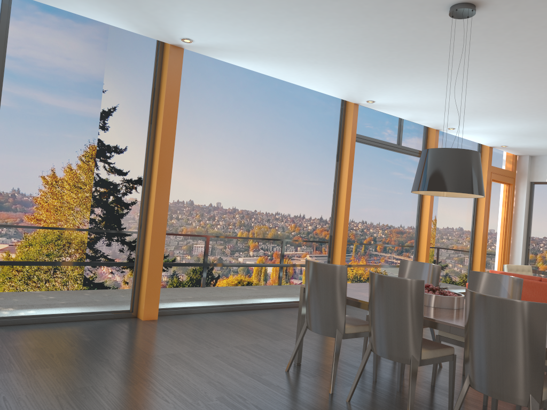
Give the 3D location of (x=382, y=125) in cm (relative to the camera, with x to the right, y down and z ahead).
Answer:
(186, -129, 805)

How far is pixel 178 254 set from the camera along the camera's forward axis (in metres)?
5.77

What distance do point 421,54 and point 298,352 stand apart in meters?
3.29

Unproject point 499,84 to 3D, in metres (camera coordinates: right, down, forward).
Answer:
(2.75, -1.42, 5.76)

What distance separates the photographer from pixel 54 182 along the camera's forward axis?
4877mm

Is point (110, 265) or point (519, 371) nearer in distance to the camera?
point (519, 371)

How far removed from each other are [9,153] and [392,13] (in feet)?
12.5

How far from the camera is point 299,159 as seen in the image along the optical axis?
6.92m

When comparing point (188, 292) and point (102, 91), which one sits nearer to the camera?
point (102, 91)

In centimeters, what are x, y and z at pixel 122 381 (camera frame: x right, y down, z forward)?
(-110, 132, 345)

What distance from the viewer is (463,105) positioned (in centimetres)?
687

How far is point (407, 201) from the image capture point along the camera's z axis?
336 inches

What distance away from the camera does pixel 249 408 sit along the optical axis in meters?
3.18

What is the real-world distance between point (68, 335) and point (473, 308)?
142 inches

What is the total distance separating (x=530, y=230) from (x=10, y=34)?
10433mm

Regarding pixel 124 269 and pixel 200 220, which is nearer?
pixel 124 269

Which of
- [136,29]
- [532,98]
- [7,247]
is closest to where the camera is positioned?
[7,247]

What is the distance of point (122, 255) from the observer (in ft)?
17.5

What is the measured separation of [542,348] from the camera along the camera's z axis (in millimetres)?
2560

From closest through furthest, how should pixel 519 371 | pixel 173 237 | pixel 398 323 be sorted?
pixel 519 371
pixel 398 323
pixel 173 237

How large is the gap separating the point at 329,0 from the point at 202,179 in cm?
278

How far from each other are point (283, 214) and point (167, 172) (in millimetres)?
1975

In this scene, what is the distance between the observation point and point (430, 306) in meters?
3.66
